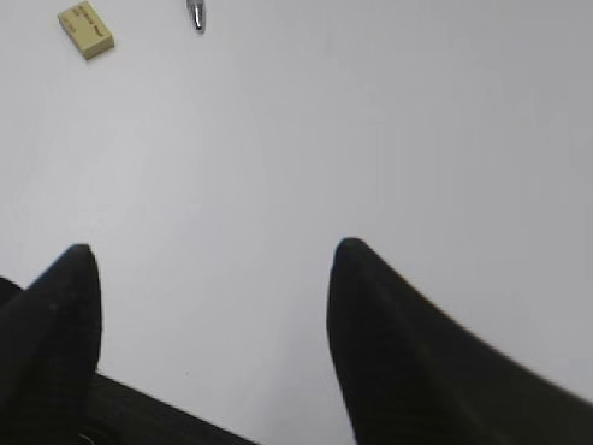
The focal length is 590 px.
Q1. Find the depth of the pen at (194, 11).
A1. 376 millimeters.

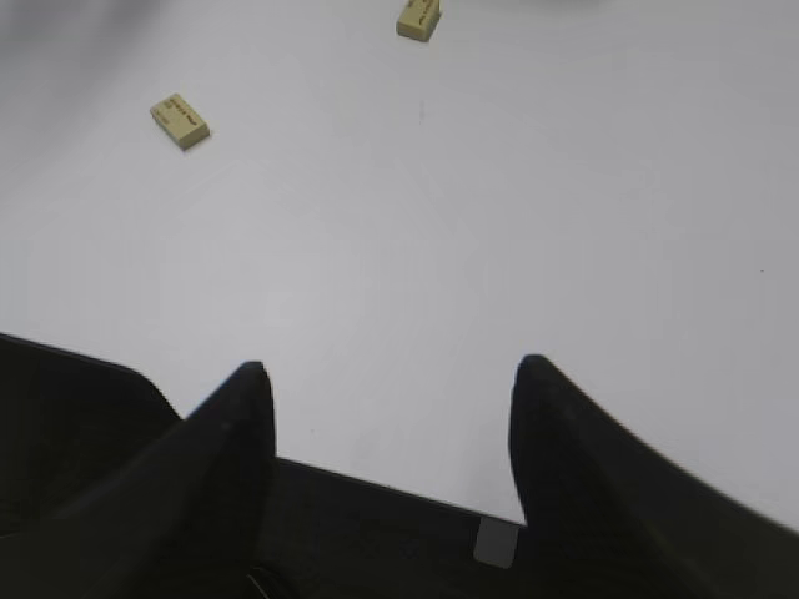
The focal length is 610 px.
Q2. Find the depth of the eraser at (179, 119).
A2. 379 millimeters.

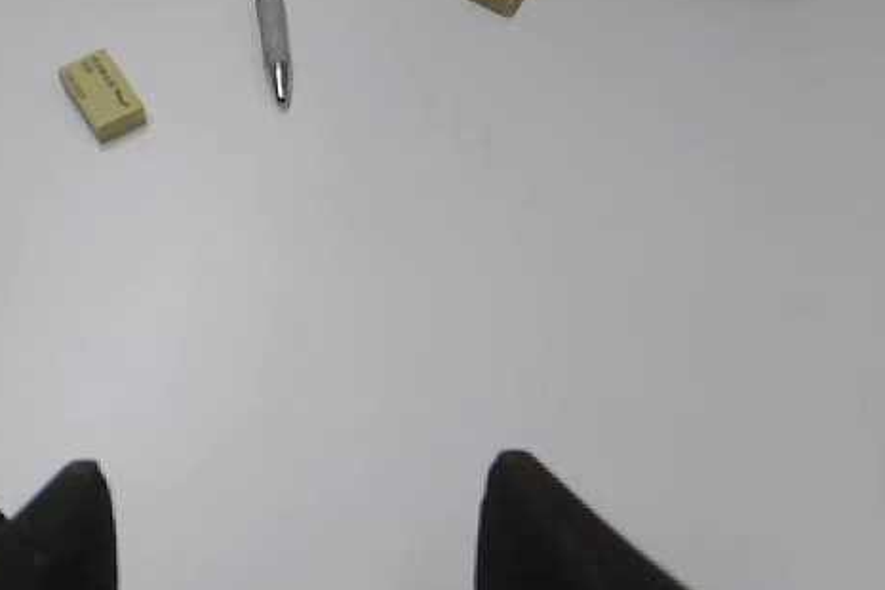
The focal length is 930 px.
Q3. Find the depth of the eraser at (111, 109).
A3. 360 millimeters.

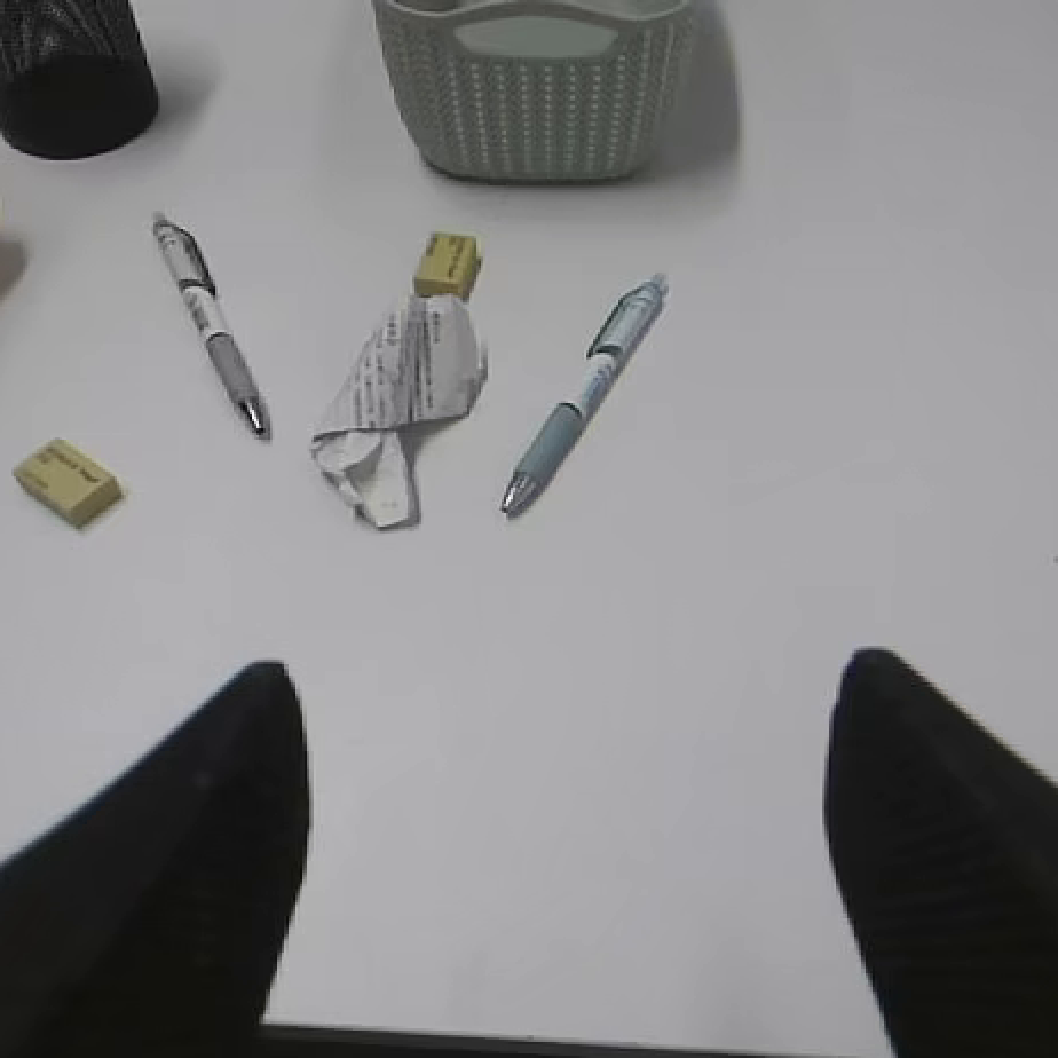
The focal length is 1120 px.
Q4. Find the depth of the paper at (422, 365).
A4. 429 millimeters.

